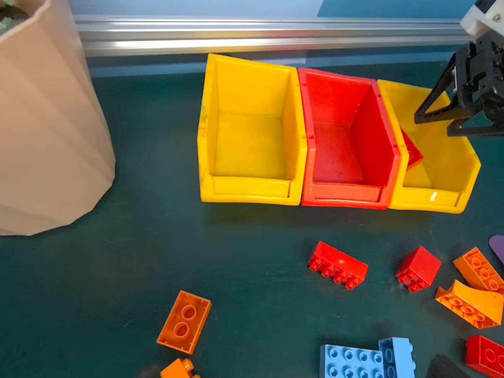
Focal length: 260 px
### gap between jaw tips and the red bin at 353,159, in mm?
360

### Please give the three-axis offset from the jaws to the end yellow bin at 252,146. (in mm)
left 48, up 10, forward 325

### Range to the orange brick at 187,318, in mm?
260

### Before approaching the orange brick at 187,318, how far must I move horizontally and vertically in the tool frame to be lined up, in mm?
left 98, down 107

